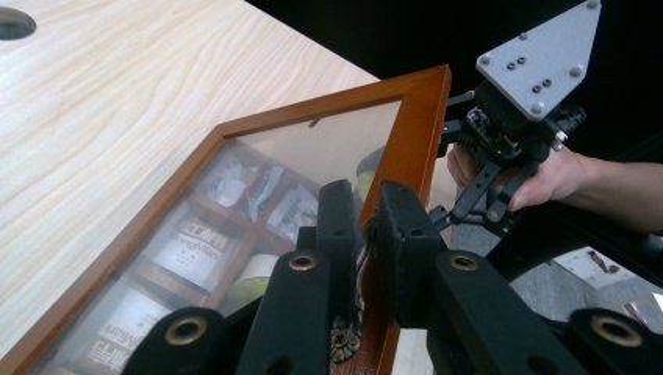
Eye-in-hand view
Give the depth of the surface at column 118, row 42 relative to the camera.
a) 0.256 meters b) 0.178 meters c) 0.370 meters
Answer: c)
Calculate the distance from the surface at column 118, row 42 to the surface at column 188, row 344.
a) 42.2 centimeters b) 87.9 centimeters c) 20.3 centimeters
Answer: a)
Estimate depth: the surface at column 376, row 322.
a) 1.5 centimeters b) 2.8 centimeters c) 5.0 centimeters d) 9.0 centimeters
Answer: d)
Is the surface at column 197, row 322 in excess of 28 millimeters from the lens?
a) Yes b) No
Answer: a)
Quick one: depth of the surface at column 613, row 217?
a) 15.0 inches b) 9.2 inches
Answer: a)
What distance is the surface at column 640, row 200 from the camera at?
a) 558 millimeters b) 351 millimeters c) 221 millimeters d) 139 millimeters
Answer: b)
